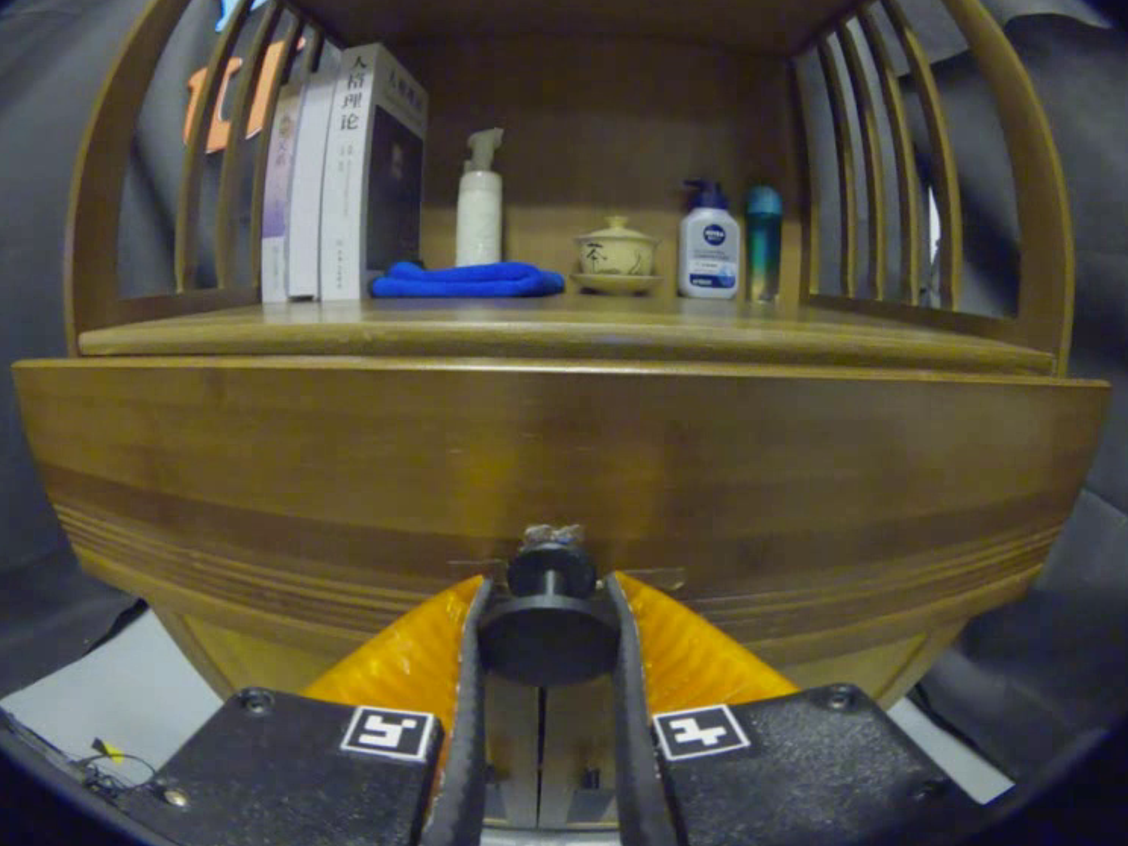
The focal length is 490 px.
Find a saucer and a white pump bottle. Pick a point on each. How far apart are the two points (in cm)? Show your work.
Saucer: pixel (614, 285), depth ≈ 42.2 cm
White pump bottle: pixel (478, 202), depth ≈ 42.8 cm
Gap across the image ≈ 16.0 cm
Depth gap = 42.8 - 42.2 = 0.6 cm
Straight-line distance = sqrt(gap across the image^2 + depth gap^2) = sqrt(16.0^2 + 0.6^2) = 16.0 cm
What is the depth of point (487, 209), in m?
0.432
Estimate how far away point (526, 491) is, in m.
0.147
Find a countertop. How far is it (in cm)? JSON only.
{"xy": [558, 331], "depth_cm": 14.7}
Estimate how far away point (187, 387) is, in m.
0.145
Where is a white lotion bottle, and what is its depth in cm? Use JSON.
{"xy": [708, 243], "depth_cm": 44.6}
